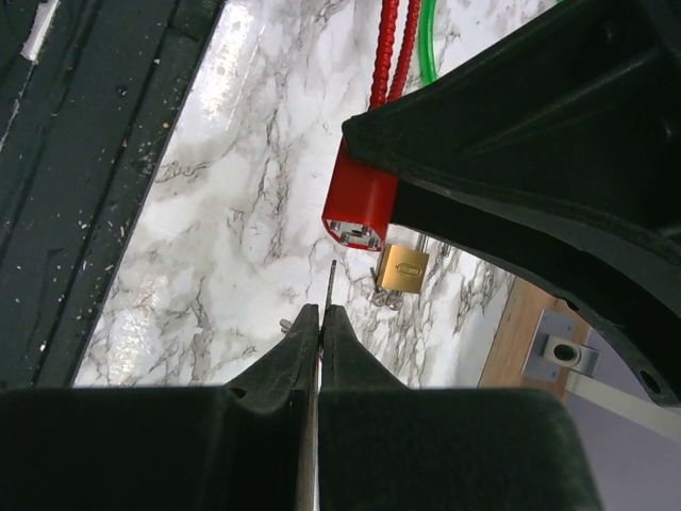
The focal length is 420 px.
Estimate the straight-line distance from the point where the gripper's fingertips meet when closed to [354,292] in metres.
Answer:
0.28

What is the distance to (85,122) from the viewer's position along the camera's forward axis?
278mm

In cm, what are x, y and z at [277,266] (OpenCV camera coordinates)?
(-5.9, 0.8, 37.1)

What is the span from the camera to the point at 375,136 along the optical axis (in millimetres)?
123

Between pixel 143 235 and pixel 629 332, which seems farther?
pixel 143 235

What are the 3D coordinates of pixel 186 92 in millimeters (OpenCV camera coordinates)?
(-117, -124, 310)

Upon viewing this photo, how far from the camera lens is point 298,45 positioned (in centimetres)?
34.8

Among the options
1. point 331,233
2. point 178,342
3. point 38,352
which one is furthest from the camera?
point 178,342

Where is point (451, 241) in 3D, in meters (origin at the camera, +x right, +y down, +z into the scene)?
(0.038, -0.006, 0.145)

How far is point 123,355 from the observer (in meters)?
0.32

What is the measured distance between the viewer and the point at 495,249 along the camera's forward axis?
0.14 metres

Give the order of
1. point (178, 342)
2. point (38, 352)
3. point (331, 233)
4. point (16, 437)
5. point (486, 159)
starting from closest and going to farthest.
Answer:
point (16, 437) < point (486, 159) < point (331, 233) < point (38, 352) < point (178, 342)

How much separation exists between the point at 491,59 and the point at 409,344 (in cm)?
39.7

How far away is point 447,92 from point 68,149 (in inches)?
10.49

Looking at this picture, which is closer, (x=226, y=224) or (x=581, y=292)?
(x=581, y=292)

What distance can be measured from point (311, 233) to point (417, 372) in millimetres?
223

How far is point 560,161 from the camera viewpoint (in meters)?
0.10

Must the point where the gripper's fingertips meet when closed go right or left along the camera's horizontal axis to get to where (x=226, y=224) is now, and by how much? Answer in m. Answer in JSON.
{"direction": "left", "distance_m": 0.089}

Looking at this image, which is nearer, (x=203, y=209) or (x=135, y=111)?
(x=135, y=111)

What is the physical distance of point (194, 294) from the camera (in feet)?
1.10

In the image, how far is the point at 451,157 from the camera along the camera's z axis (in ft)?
0.37

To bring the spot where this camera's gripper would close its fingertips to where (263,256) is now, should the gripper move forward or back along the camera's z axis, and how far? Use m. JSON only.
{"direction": "forward", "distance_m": 0.214}

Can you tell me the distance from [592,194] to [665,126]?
0.070 ft

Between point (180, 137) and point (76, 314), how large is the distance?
0.15 meters

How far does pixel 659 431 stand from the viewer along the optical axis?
1.532 ft

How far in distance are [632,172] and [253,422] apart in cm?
10.1

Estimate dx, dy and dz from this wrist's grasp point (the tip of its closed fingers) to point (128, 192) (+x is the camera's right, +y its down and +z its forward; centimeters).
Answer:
(-15.0, -6.7, 15.2)
